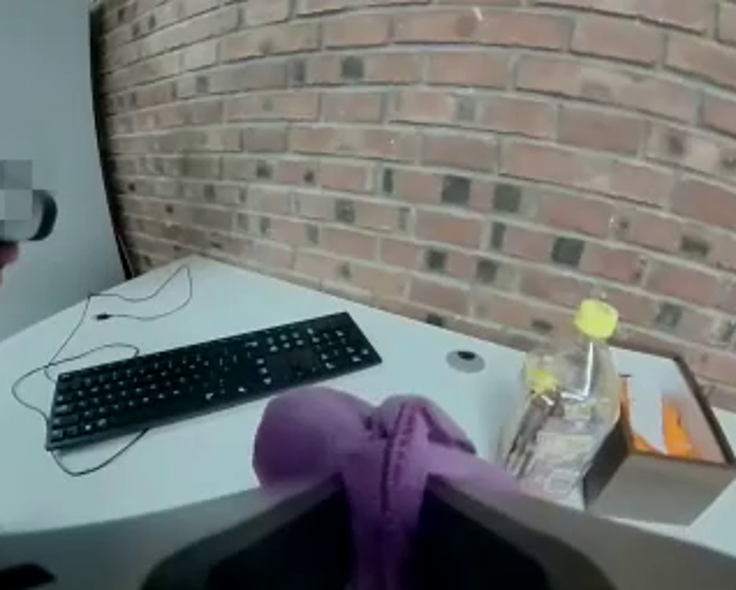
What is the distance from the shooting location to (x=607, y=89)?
0.35 metres

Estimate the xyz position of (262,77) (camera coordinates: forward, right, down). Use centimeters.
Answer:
(57.7, -19.7, -40.0)

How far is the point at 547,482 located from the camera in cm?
26.7

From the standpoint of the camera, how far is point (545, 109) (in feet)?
1.32

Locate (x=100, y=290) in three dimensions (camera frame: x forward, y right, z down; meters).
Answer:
(0.907, -0.793, -0.018)

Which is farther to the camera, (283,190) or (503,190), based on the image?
(283,190)

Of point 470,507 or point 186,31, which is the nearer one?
point 470,507

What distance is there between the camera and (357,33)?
0.47 m

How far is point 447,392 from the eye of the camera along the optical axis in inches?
17.64

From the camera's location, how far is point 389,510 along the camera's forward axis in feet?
0.29

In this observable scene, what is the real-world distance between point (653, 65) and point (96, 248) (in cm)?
127.0

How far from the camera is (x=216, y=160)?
710mm

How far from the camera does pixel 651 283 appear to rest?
41.5 centimetres

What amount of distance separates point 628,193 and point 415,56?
35.6cm

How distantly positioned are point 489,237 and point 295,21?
0.49 meters

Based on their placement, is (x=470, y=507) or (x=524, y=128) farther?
(x=524, y=128)

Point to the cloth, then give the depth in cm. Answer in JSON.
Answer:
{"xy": [376, 507], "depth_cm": 9.0}

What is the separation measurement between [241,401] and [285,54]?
566mm
